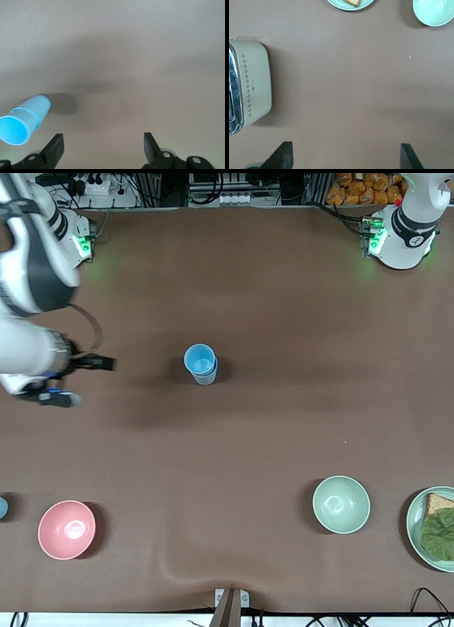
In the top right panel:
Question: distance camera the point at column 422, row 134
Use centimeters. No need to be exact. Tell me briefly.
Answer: Estimated at 63cm.

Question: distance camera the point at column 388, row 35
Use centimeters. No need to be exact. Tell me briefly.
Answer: Estimated at 59cm.

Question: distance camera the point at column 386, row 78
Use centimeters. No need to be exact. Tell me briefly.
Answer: Estimated at 61cm.

